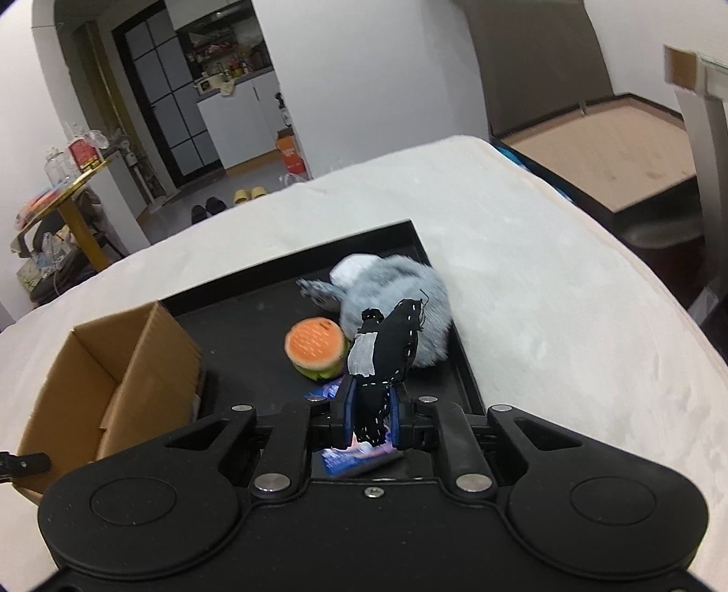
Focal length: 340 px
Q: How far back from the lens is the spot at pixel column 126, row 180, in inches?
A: 87.4
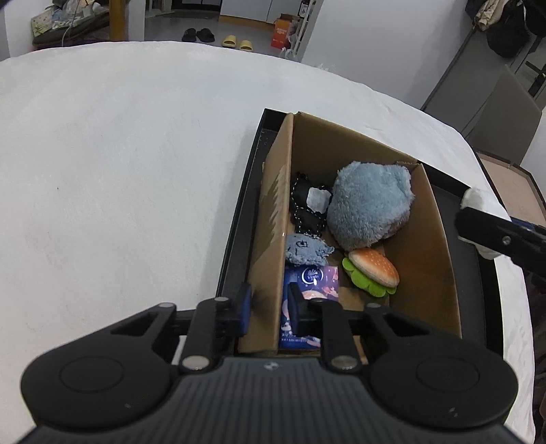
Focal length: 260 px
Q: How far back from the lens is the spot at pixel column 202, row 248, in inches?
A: 8.5
